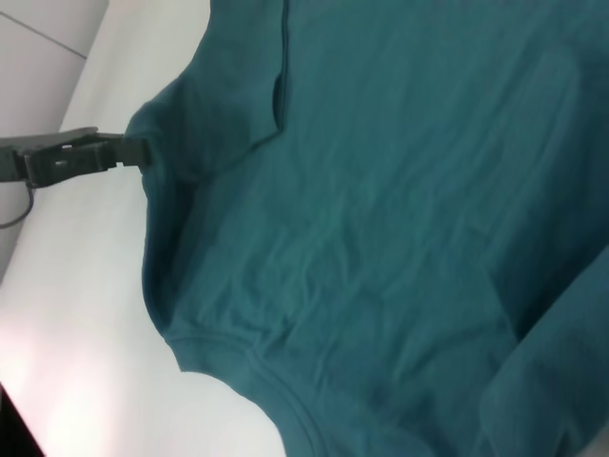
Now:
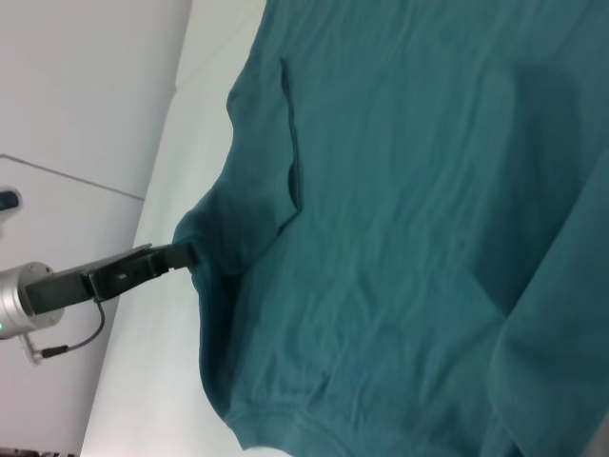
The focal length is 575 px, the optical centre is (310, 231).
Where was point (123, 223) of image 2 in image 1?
[58, 80]
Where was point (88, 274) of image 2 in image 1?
[24, 155]
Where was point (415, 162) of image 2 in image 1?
[431, 118]
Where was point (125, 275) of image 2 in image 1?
[65, 162]
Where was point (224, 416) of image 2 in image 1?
[162, 331]
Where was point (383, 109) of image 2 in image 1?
[402, 42]
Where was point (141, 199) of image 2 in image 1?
[82, 57]
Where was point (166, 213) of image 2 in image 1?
[112, 84]
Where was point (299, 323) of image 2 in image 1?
[263, 257]
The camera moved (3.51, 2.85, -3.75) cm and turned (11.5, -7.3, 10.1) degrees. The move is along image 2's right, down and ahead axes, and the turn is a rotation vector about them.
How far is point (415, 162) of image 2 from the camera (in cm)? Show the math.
Match in image 1: (431, 118)
Lens distortion: small
Corrected for the turn = (431, 118) rotated by (-11.5, 7.3, -10.1) degrees = (494, 207)
Disparity in x = 494 - 415 = 79 px
Pixels from centre = 494 - 310 = 184 px
Depth = (focal length * move right - pixels from centre * move ahead) / disparity = (575 * 3.51 - 184 * (-3.75)) / 79 = (2018.25 - (-690)) / 79 = 2708.25 / 79 = 34.3 cm
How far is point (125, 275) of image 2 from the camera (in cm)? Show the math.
Match in image 1: (65, 162)
Lens distortion: small
Corrected for the turn = (65, 162) rotated by (-11.5, 7.3, -10.1) degrees = (149, 314)
Disparity in y = 314 - 275 = 39 px
Pixels from centre = 314 - 231 = 83 px
Depth = (focal length * move down - pixels from centre * move ahead) / disparity = (575 * 2.85 - 83 * (-3.75)) / 39 = (1638.75 - (-311.25)) / 39 = 1950 / 39 = 50.0 cm
